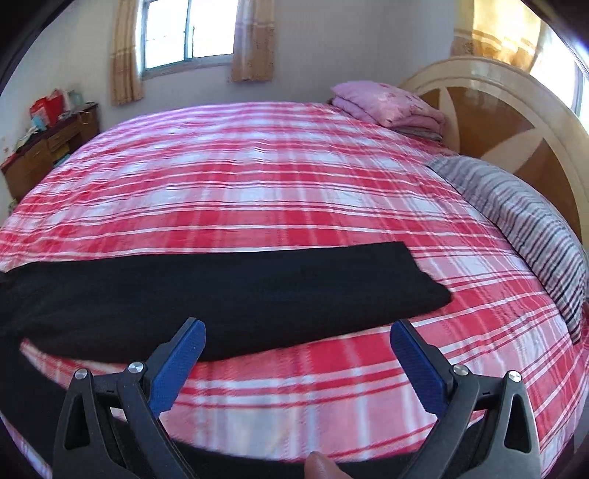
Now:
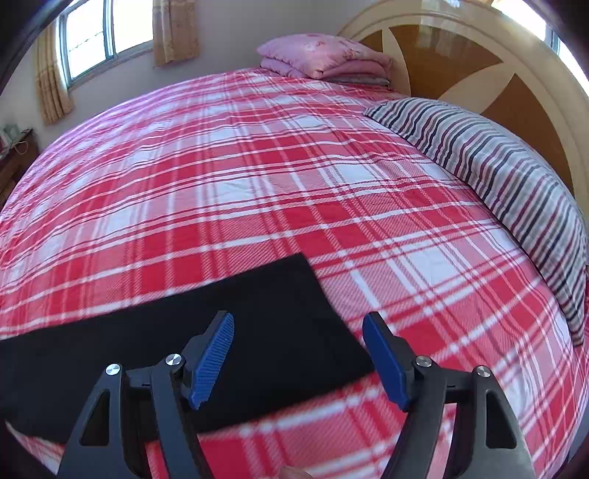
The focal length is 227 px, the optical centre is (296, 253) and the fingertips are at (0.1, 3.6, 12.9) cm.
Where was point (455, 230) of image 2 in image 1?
[487, 250]
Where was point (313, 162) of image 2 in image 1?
[397, 193]
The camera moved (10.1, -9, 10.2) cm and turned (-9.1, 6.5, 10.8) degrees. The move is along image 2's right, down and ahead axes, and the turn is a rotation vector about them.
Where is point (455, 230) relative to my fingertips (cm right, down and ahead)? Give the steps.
In image 1: (487, 250)
Lens distortion: too large to triangulate
Depth by eye ≈ 23.3 cm
Right of the camera ≈ 20.1 cm
Down from the camera ≈ -3.0 cm
From the fingertips = (right, down, depth) - fingertips = (20.1, -3.0, 23.3) - (0.1, 3.6, 12.9) = (20.0, -6.6, 10.4) cm
Between the fingers? no
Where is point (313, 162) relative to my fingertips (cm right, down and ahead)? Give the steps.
In image 1: (397, 193)
Lens distortion: too large to triangulate
Depth by eye ≈ 30.6 cm
Right of the camera ≈ 2.4 cm
Down from the camera ≈ -13.1 cm
From the fingertips = (right, down, depth) - fingertips = (2.4, -13.1, 30.6) - (0.1, 3.6, 12.9) = (2.3, -16.7, 17.7) cm
Between the fingers? no
